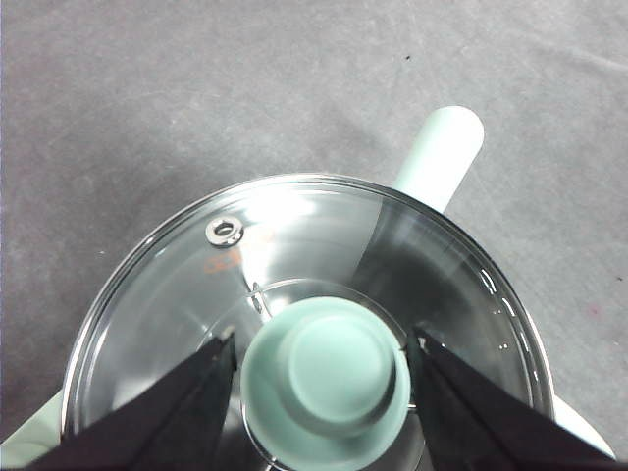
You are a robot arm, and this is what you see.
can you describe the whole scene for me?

a round see-through lid with a metal rim and a mint green knob sits on what looks like a piece of cookware, with a pale green handle sticking out past the rim. it's all on a plain grey surface with a few small specks on it. two dark gripper fingers reach in from the bottom edge, one on either side of the knob.

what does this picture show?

it's a view from above of a clear lid with a mint green knob, on a grey surface, with dark gripper fingers by the knob.

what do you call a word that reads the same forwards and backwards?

it's called a palindrome, like "level".

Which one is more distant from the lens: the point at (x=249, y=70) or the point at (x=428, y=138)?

The point at (x=249, y=70) is farther.

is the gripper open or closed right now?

it's open, with its fingers apart on either side of the knob.

